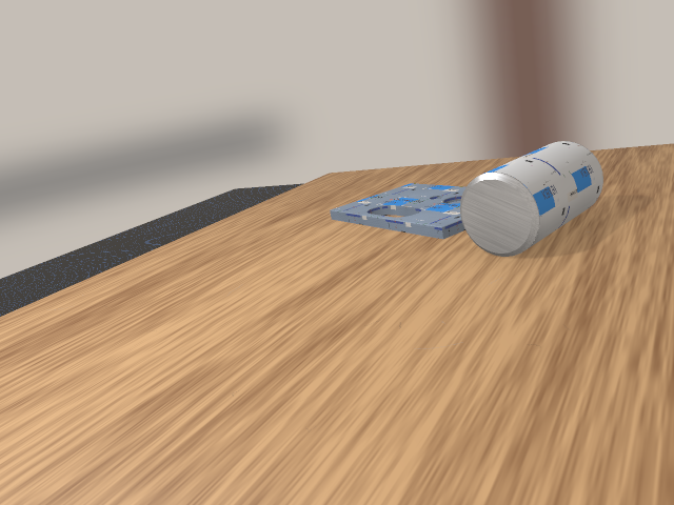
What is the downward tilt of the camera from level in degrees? approx. 17 deg
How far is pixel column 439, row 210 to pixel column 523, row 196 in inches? approx. 6.2 in
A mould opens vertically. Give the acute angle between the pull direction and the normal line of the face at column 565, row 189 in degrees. approx. 76 deg
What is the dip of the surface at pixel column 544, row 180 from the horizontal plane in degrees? approx. 52 deg
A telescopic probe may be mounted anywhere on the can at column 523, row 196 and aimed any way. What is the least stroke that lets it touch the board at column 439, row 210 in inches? approx. 1.1 in
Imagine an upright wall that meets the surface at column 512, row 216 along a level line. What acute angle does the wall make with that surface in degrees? approx. 0 deg
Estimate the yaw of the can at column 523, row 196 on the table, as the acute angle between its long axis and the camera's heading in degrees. approx. 49 deg
